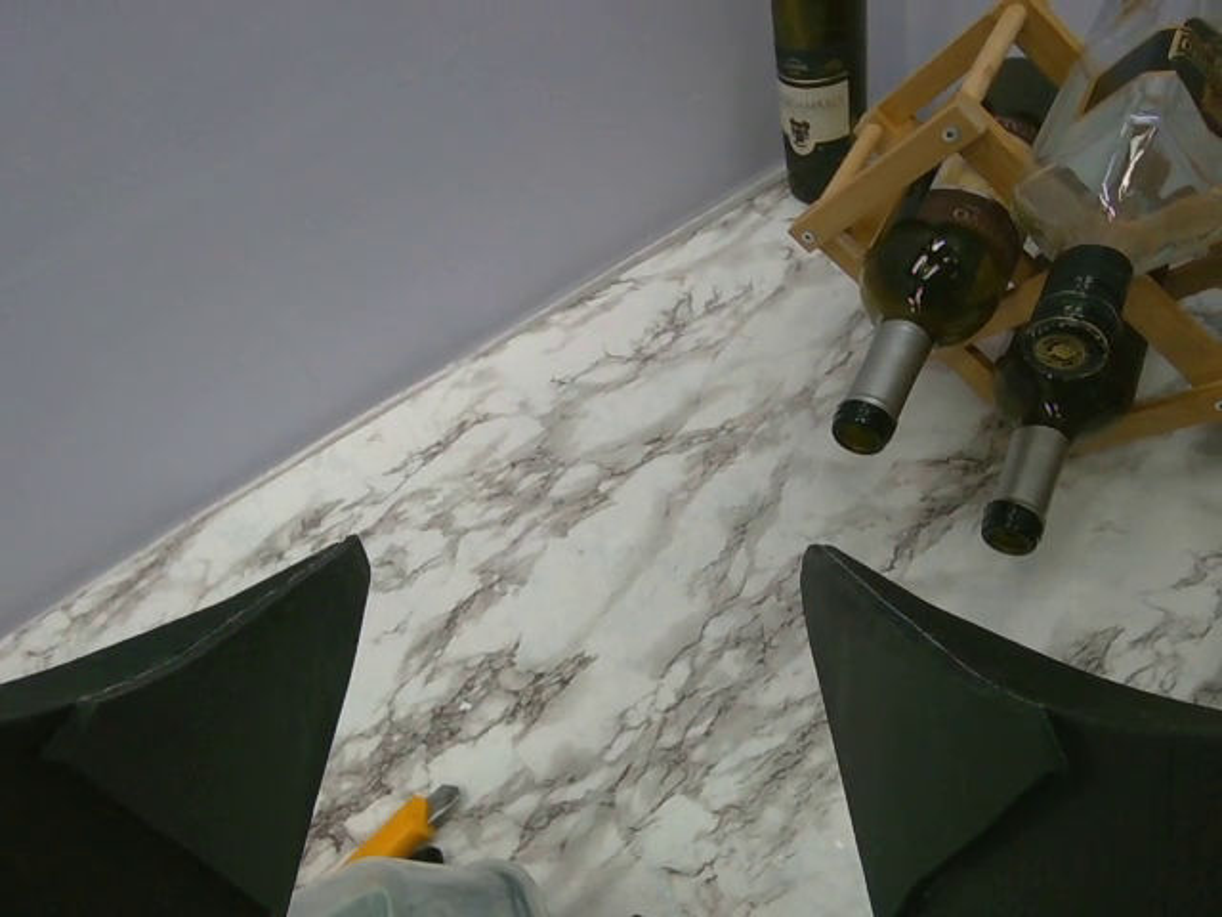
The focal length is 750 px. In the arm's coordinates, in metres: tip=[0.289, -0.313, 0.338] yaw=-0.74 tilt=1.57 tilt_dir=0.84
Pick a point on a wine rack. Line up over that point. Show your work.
Wine rack: at (898, 148)
Spot straight below the gripper: (745, 889)
Offset right in the image ≈ 0.130 m
Offset up in the image ≈ 0.284 m
Image right, in the arm's axes = (cos(yaw), sin(yaw)) = (cos(-0.74), sin(-0.74)) = (0.738, -0.674)
Image up, in the arm's axes = (-sin(yaw), cos(yaw)) = (0.674, 0.738)
Move = offset right · image right + offset up · image up = 0.130 · (0.738, -0.674) + 0.284 · (0.674, 0.738) = (0.287, 0.122) m
Target = tip + move = (0.289, -0.313) + (0.287, 0.122) = (0.576, -0.191) m
Distance to move = √(0.287² + 0.122²) = 0.312 m
Lined up to begin with (within 0.02 m)? 0.312 ≥ 0.02, so no
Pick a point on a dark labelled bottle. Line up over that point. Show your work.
Dark labelled bottle: at (940, 268)
Spot straight below the gripper: (745, 889)
Offset right in the image ≈ 0.144 m
Offset up in the image ≈ 0.244 m
Image right, in the arm's axes = (cos(yaw), sin(yaw)) = (cos(-0.74), sin(-0.74)) = (0.738, -0.674)
Image up, in the arm's axes = (-sin(yaw), cos(yaw)) = (0.674, 0.738)
Move = offset right · image right + offset up · image up = 0.144 · (0.738, -0.674) + 0.244 · (0.674, 0.738) = (0.271, 0.083) m
Target = tip + move = (0.289, -0.313) + (0.271, 0.083) = (0.560, -0.230) m
Distance to move = √(0.271² + 0.083²) = 0.283 m
Lined up to begin with (within 0.02 m)? 0.283 ≥ 0.02, so no
